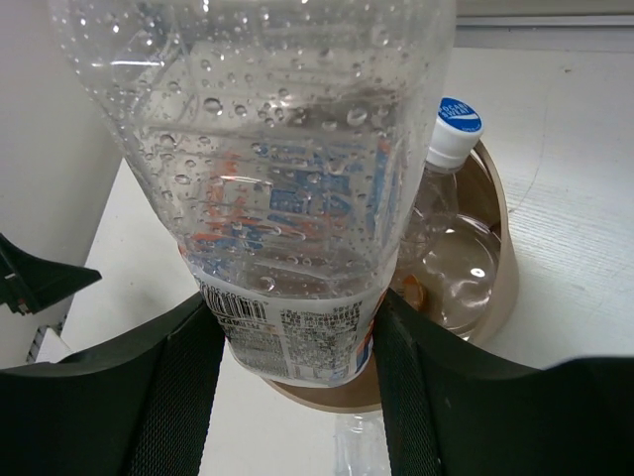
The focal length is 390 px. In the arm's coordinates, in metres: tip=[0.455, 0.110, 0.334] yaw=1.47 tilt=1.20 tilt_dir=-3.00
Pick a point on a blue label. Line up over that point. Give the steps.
Blue label: at (457, 113)
Spot straight below the gripper: (300, 287)
Offset right in the image ≈ 0.055 m
Offset up in the image ≈ 0.079 m
Image right, in the arm's axes = (cos(yaw), sin(yaw)) = (cos(1.47), sin(1.47)) = (0.101, 0.995)
Image up, in the arm's axes = (-sin(yaw), cos(yaw)) = (-0.995, 0.101)
Move = offset right × image right + offset up × image up = 0.055 × (0.101, 0.995) + 0.079 × (-0.995, 0.101) = (-0.073, 0.063) m
New position = tip + move = (0.455, 0.110) + (-0.073, 0.063) = (0.382, 0.173) m
Length of the move = √((-0.073)² + 0.063²) = 0.096 m
Lined up to begin with (within 0.02 m)? 0.096 ≥ 0.02, so no
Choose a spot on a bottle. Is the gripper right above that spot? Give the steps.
Bottle: at (269, 121)
Spot straight below the gripper: (300, 287)
Offset right in the image ≈ 0.039 m (as if seen from straight overhead; perspective puts the point's pixel left of the landing spot)
Offset up in the image ≈ 0.022 m
Image right, in the arm's axes = (cos(yaw), sin(yaw)) = (cos(1.47), sin(1.47)) = (0.101, 0.995)
Image up, in the arm's axes = (-sin(yaw), cos(yaw)) = (-0.995, 0.101)
Move = offset right × image right + offset up × image up = 0.039 × (0.101, 0.995) + 0.022 × (-0.995, 0.101) = (-0.018, 0.041) m
New position = tip + move = (0.455, 0.110) + (-0.018, 0.041) = (0.437, 0.151) m
Length of the move = √((-0.018)² + 0.041²) = 0.045 m
Lined up (within 0.02 m)? 0.045 ≥ 0.02, so no
